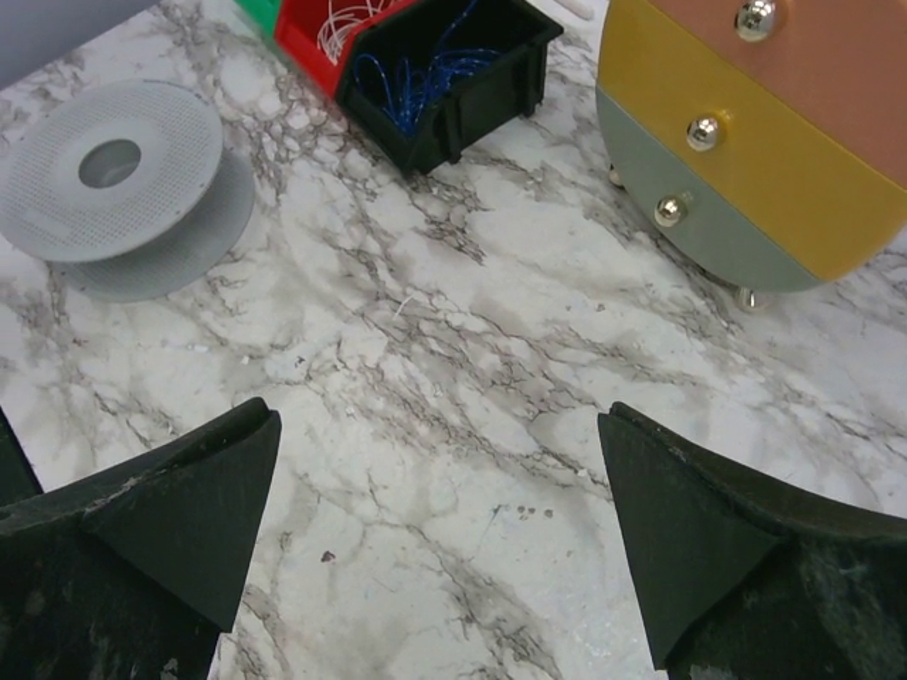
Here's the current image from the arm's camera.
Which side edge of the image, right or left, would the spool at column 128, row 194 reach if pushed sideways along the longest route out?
Right
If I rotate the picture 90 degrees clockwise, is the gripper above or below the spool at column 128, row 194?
Below
